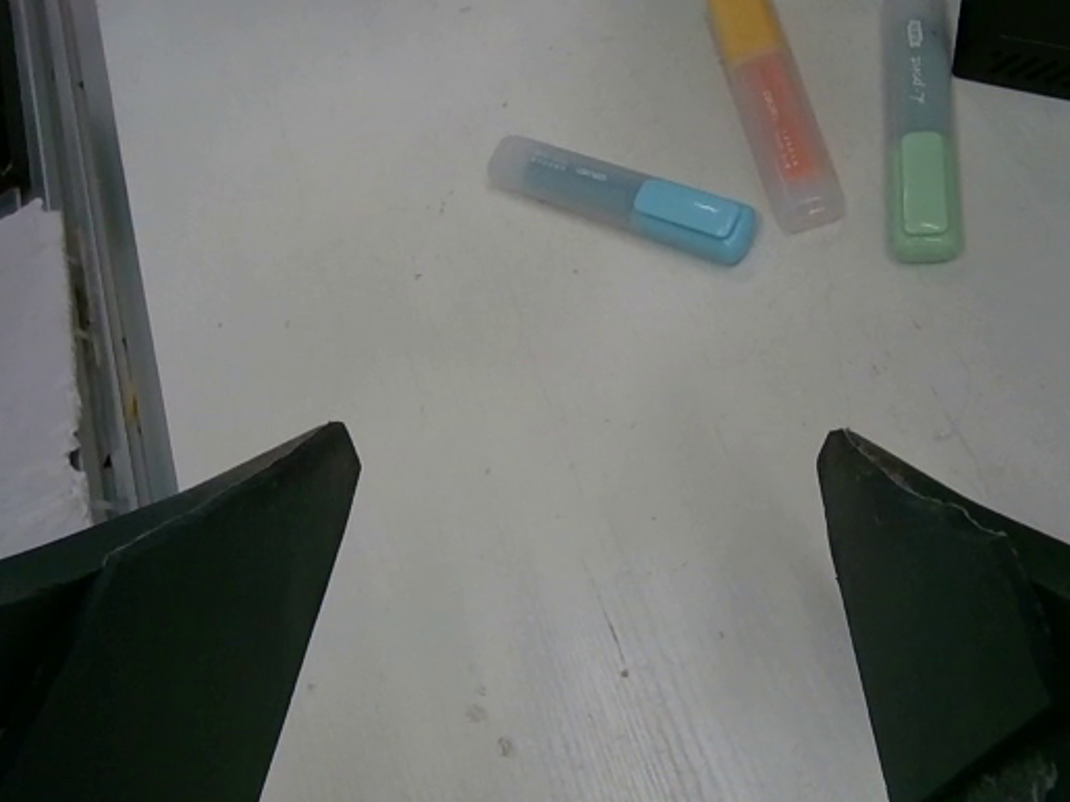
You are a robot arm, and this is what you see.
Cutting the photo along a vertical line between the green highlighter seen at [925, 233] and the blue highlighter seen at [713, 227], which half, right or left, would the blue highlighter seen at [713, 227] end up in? left
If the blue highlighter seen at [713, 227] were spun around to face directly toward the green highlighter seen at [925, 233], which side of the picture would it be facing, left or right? right
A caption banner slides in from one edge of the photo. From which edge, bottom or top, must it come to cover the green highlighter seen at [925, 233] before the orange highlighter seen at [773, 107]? bottom
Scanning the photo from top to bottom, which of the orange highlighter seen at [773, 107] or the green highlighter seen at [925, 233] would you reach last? the green highlighter
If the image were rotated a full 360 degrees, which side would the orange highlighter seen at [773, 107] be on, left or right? right
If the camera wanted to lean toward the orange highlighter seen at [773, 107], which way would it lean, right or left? right
